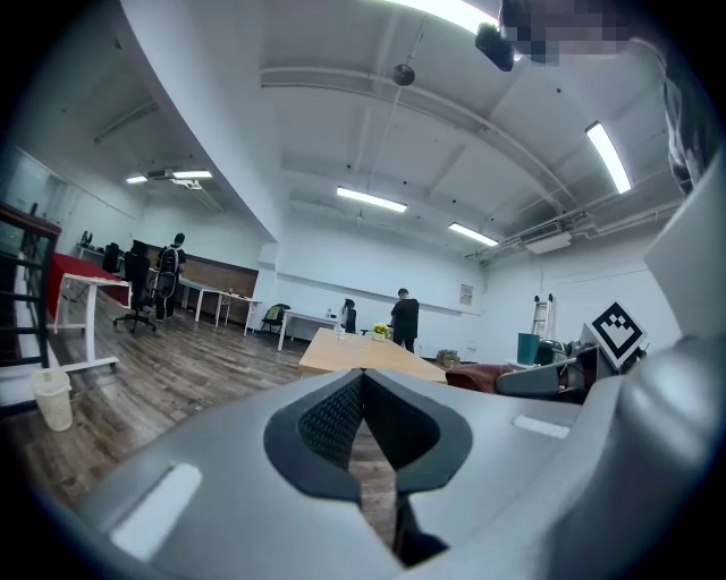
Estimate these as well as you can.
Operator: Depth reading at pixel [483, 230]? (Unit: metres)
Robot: 3.19 m
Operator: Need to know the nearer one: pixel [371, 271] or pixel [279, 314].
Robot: Pixel [279, 314]
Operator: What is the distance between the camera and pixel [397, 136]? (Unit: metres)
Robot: 1.92 m
